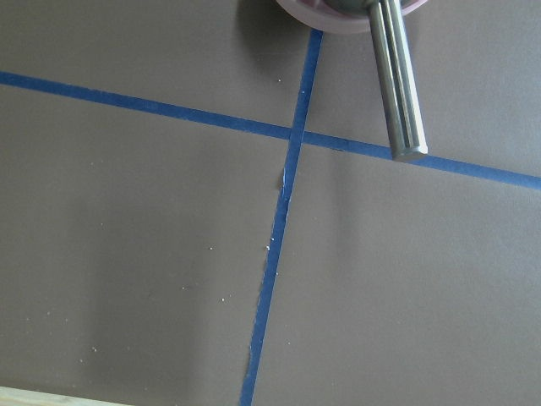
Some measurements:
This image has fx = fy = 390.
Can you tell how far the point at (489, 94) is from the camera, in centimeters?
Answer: 32.9 cm
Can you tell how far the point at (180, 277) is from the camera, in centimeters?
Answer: 31.9 cm
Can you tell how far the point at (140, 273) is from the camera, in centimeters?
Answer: 31.8 cm
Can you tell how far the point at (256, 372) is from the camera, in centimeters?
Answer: 32.2 cm
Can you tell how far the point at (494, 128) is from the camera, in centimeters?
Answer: 32.9 cm
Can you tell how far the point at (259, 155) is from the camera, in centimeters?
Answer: 32.1 cm
